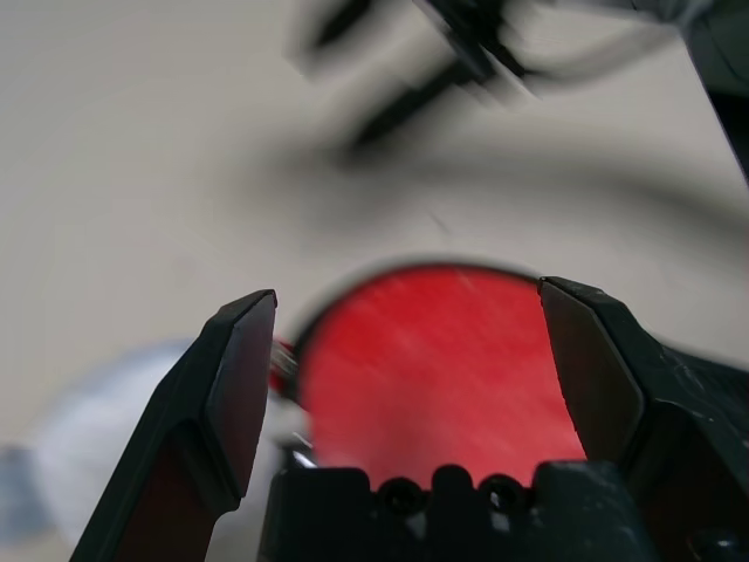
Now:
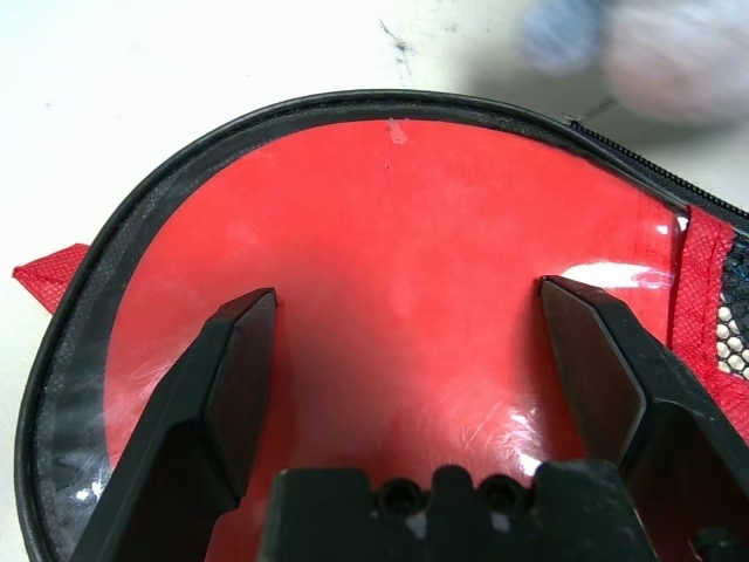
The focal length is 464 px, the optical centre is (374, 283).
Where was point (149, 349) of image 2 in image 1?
[334, 419]
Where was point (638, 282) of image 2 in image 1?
hidden
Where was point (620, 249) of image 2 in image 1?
hidden
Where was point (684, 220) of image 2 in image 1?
hidden
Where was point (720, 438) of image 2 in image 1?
on the gripper
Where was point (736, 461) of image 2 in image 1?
on the gripper
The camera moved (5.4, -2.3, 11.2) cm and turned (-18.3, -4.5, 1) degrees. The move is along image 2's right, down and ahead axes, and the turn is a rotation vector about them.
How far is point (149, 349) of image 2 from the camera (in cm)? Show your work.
Same point in image 1: (334, 419)
Lens distortion: small
With the camera's turn undone = (334, 419) rotated by (18.3, 4.5, -1) degrees = (373, 267)
Disparity in x = 373 − 149 = 224 px
Pixels from centre = 373 − 374 = -1 px
Depth = (focal length × move right − pixels from centre × move ahead) / disparity = (464 × 5.4 − (-1) × 11.2) / 224 = (2505.6 − (-11.2)) / 224 = 2516.8 / 224 = 11.2 cm
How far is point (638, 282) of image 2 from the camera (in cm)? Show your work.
Same point in image 1: hidden, so can't triangulate
Depth ≈ 12.1 cm
